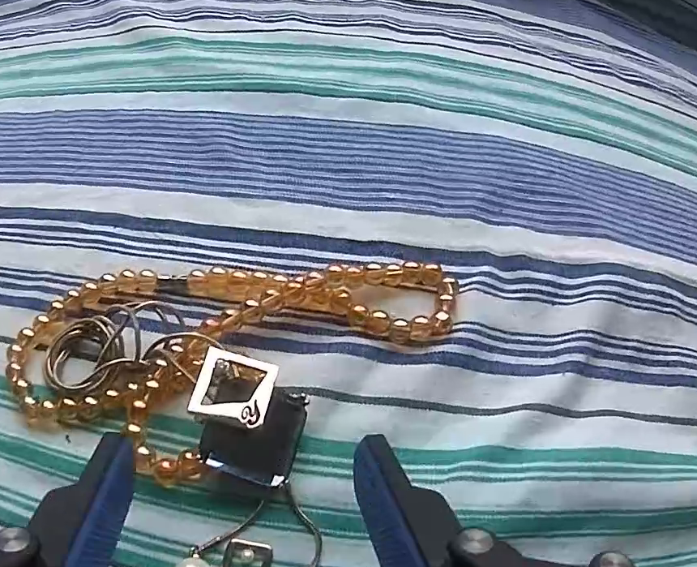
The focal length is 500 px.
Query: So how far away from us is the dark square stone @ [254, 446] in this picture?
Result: Approx. 0.116 metres.
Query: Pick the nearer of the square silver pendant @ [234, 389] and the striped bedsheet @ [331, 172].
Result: The square silver pendant.
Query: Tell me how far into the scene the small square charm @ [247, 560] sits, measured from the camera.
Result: Approx. 0.110 metres.
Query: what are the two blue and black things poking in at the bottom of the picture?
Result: the gripper's fingers
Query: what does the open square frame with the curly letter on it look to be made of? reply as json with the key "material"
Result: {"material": "metal"}
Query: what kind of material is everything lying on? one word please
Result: fabric
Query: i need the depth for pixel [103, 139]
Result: Approx. 0.190 metres.
